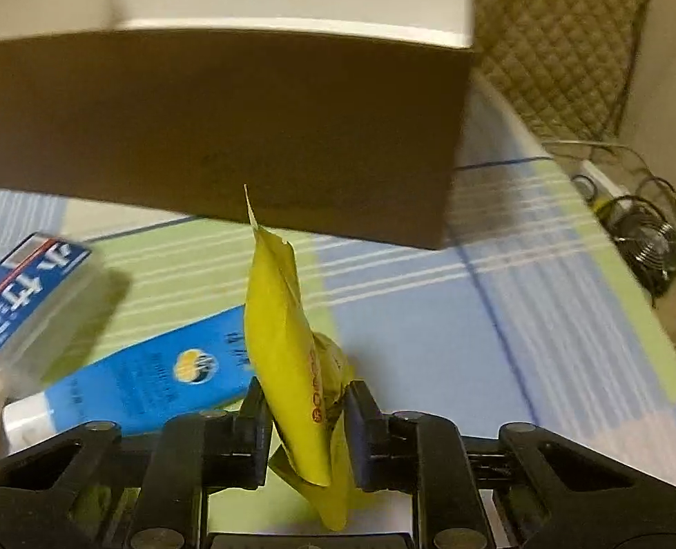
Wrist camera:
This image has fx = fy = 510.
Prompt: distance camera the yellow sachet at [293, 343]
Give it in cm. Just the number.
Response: 11.4

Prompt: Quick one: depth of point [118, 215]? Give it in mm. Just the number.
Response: 286

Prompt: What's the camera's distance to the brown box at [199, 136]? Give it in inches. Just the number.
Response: 9.2

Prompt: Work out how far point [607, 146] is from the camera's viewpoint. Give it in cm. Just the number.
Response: 78.2

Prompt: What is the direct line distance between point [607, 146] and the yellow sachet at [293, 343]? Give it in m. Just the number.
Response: 0.851

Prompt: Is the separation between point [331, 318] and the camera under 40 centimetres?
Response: Yes.

